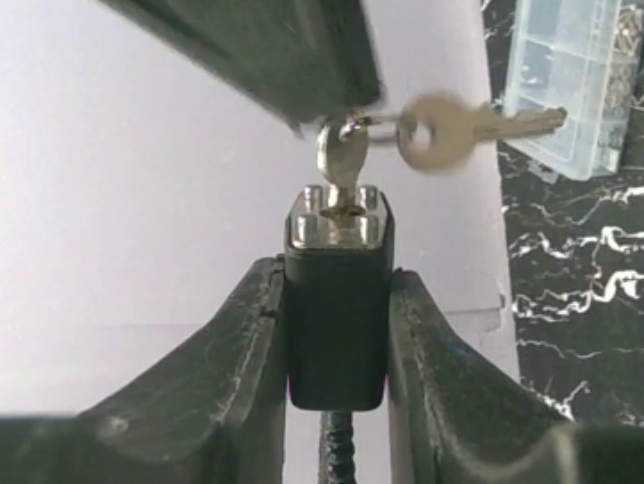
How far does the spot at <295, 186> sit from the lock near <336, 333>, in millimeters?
I get 667 mm.
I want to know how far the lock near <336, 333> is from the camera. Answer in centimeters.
Maybe 13.1 cm.
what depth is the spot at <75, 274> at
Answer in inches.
Estimated at 28.7 in.
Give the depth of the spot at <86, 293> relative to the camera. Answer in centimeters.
Roughly 73.1 cm.
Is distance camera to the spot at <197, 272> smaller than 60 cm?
No
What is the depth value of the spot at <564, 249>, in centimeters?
I'd say 71.8 cm.
